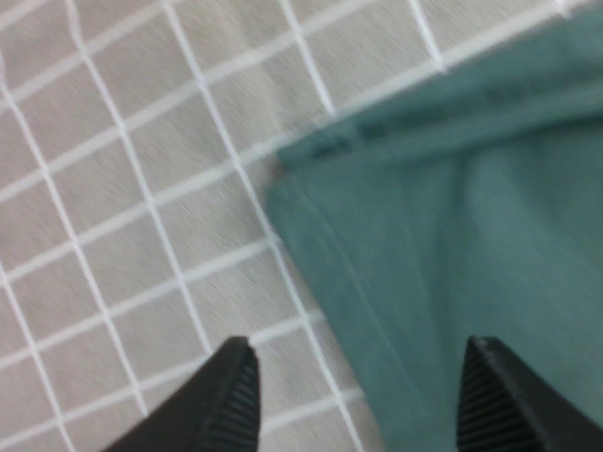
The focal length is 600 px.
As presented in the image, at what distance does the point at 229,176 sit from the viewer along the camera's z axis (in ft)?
0.875

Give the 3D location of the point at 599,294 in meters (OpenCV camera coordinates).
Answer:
(0.110, 0.025, 0.217)

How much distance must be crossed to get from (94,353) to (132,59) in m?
0.140

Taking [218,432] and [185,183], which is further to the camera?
[185,183]

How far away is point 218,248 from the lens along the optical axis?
0.272m

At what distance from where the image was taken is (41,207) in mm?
303

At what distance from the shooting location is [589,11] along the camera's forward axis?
0.209 m

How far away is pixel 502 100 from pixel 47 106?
20.8 centimetres

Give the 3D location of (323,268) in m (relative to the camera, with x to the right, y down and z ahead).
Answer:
(0.009, 0.018, 0.253)

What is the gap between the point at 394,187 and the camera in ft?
0.789

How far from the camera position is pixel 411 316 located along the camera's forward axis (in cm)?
24.3

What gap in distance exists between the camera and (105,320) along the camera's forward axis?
0.297 meters

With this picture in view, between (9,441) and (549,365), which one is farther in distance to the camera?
(9,441)

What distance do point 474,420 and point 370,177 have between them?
0.487 feet

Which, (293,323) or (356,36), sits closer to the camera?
(356,36)

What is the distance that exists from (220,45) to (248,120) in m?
0.034

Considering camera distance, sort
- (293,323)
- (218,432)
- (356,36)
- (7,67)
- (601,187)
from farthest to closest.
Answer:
(7,67), (293,323), (356,36), (601,187), (218,432)

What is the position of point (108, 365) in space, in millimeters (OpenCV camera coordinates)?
(-92, 67, 299)

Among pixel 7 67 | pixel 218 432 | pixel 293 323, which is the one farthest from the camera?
pixel 7 67

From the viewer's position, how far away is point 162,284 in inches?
11.18

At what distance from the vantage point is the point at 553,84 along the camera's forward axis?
0.210 m

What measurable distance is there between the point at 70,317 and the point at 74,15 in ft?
0.466
